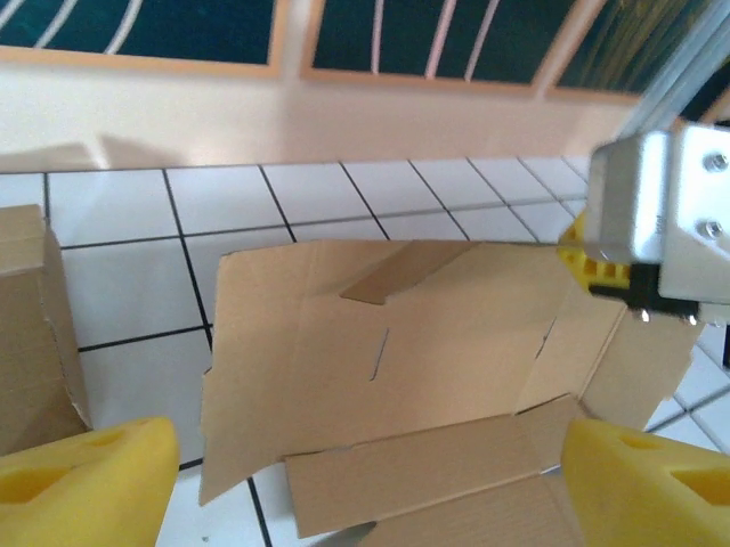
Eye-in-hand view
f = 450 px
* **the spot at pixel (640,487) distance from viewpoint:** 70 mm
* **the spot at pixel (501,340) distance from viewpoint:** 308 mm
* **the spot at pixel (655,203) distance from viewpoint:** 133 mm
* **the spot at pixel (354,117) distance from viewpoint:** 506 mm
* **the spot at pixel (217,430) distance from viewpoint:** 232 mm
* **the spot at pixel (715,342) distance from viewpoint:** 509 mm
